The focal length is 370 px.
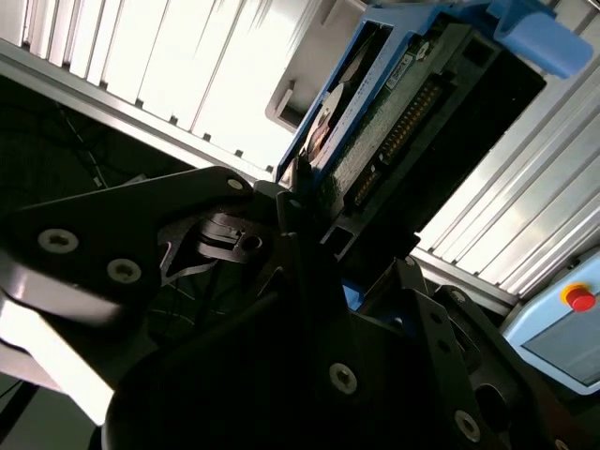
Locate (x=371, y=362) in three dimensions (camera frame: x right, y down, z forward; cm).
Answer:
(1.6, 3.1, 8.1)

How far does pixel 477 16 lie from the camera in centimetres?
10.2

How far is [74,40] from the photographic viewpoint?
1.222 ft

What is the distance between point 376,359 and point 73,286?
0.204 ft

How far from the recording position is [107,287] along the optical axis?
6.4 cm

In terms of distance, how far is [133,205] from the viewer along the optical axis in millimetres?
84

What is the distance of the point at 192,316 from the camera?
165.6 centimetres

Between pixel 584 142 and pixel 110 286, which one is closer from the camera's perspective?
pixel 110 286

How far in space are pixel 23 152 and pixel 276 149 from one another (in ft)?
4.26

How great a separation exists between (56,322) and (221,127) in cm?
37.5

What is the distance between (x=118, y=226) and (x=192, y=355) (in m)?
0.03

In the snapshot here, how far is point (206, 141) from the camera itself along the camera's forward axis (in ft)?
1.39

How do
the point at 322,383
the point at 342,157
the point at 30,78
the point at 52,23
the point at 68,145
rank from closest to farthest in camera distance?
the point at 322,383 → the point at 342,157 → the point at 52,23 → the point at 30,78 → the point at 68,145

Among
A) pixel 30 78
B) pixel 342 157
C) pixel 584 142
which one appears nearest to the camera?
pixel 342 157

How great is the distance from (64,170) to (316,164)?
57.52 inches

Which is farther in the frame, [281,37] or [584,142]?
[584,142]

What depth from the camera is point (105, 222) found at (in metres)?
0.08

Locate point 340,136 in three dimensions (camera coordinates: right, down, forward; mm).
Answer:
(16, -34, 145)

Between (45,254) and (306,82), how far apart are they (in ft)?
1.17

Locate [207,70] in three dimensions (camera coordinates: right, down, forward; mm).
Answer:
(-95, -159, 385)

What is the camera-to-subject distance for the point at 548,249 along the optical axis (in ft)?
1.60

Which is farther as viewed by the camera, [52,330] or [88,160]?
[88,160]

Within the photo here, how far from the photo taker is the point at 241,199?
0.354 feet
